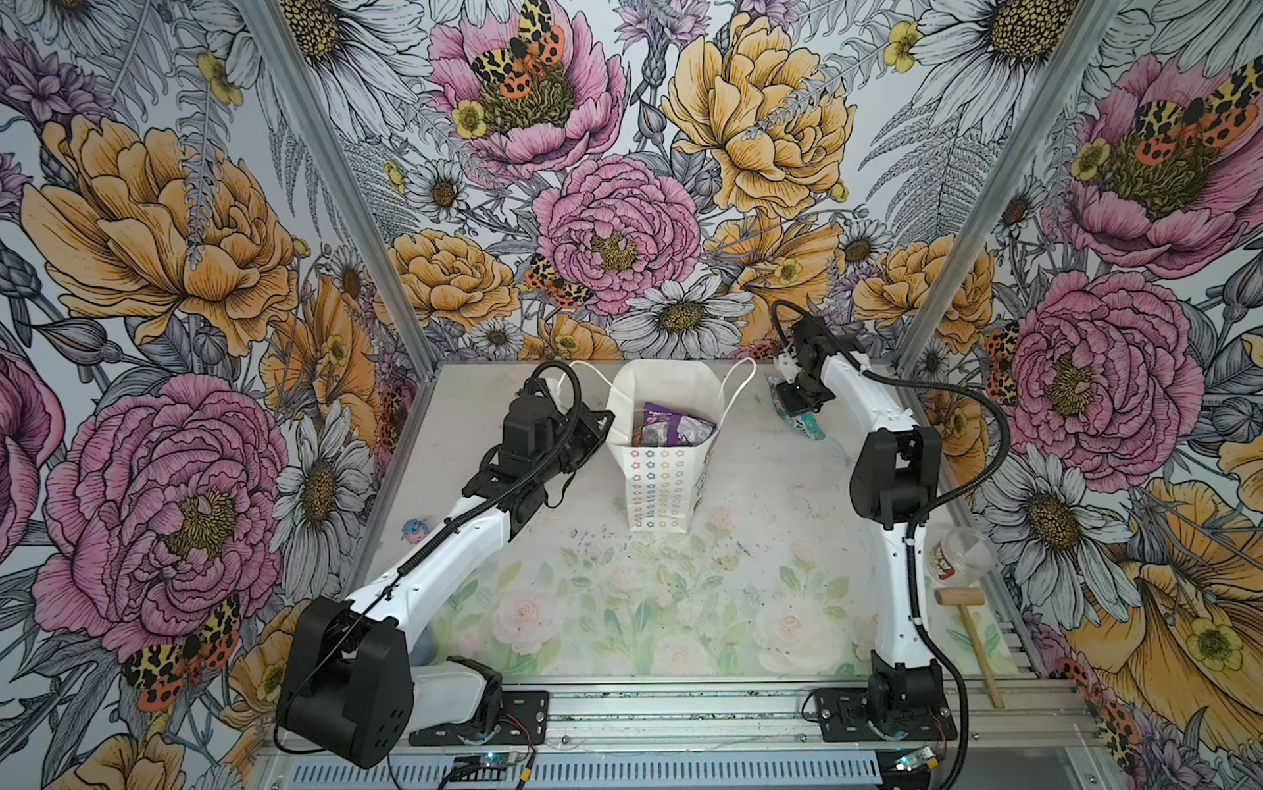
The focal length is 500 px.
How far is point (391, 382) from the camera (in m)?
1.116
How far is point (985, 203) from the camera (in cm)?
94.2
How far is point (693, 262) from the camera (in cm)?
106.2
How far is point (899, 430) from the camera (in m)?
0.654
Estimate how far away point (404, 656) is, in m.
0.427
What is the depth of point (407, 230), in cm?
100.3
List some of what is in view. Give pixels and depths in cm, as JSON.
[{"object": "aluminium frame rail", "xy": [691, 713], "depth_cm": 77.1}, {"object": "white vented cable duct", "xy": [781, 771], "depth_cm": 71.9}, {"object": "wooden mallet", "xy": [981, 653], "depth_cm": 81.1}]
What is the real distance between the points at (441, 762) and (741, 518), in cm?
62.0
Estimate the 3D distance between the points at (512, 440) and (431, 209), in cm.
60.7
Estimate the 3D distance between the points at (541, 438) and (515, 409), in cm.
4.9
